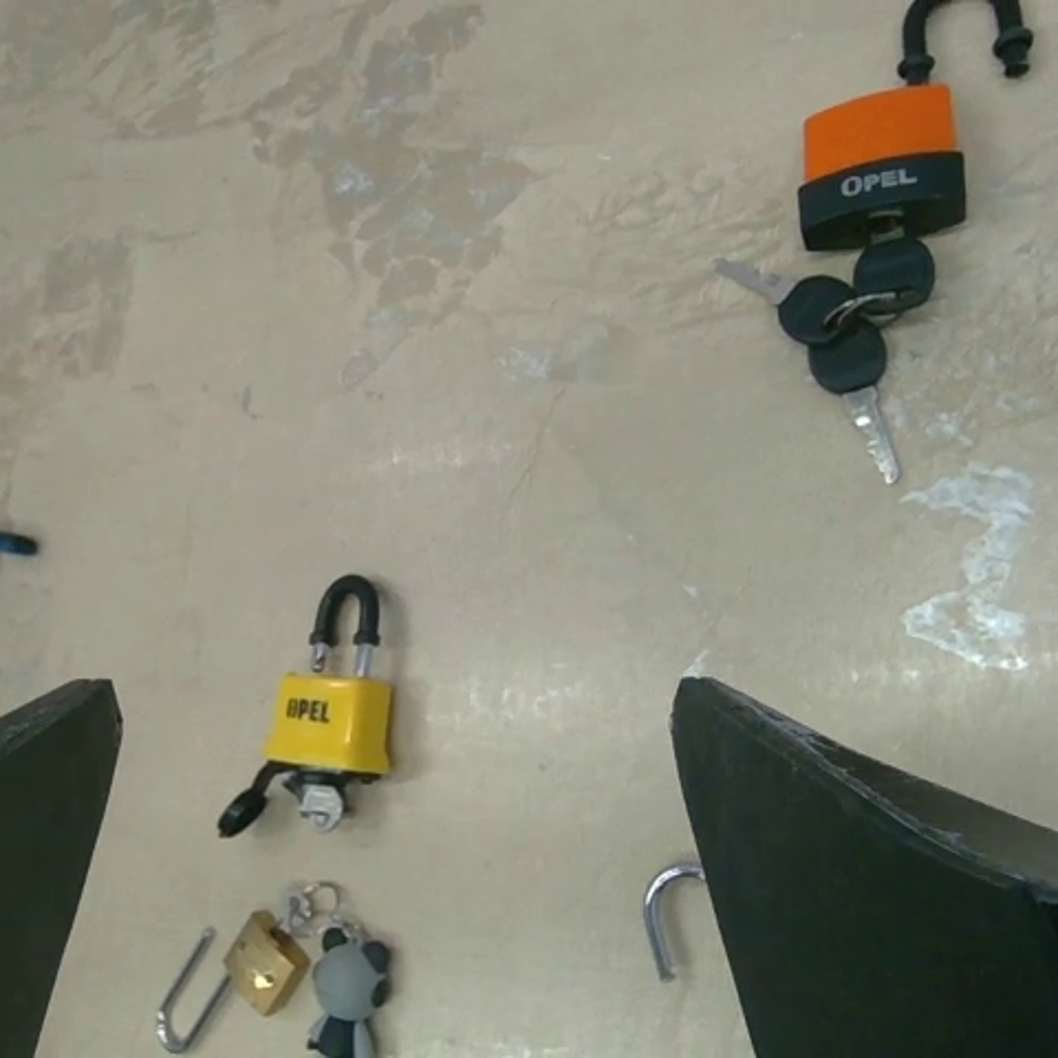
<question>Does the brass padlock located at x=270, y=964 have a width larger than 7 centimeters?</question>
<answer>No</answer>
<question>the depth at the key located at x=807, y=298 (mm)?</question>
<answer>302 millimeters</answer>
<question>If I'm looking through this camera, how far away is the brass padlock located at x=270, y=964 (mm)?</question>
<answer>372 millimeters</answer>
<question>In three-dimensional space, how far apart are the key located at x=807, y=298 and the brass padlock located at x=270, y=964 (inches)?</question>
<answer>12.2 inches</answer>
